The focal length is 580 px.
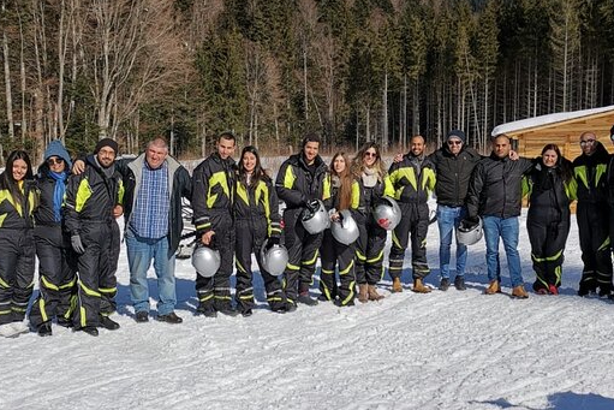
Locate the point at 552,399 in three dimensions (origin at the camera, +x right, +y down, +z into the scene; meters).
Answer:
(1.76, 1.40, 4.27)

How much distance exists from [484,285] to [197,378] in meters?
4.82

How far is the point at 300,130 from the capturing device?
185 feet

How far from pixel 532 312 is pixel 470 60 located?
51332mm

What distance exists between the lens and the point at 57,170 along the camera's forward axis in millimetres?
6213

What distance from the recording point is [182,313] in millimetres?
6955

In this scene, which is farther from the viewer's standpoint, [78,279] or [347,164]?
[347,164]

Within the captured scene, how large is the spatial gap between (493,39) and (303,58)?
18857 mm

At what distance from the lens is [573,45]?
4848cm

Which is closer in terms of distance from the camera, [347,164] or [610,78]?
[347,164]

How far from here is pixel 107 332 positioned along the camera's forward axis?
6156mm

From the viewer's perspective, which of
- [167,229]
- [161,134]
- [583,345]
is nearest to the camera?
[583,345]

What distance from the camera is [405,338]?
19.3 ft

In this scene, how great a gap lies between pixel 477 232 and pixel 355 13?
248 feet

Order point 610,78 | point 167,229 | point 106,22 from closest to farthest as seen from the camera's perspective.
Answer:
point 167,229, point 106,22, point 610,78

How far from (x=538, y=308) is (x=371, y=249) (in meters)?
2.05

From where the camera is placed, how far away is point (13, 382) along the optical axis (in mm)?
4761

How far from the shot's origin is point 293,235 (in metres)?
7.14

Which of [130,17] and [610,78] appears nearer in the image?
[130,17]

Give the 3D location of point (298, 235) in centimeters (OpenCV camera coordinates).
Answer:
(-11, 37, 716)

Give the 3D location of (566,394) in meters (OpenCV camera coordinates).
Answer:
(1.90, 1.39, 4.35)

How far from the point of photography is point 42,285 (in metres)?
6.17

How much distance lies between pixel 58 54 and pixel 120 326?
91.4 ft
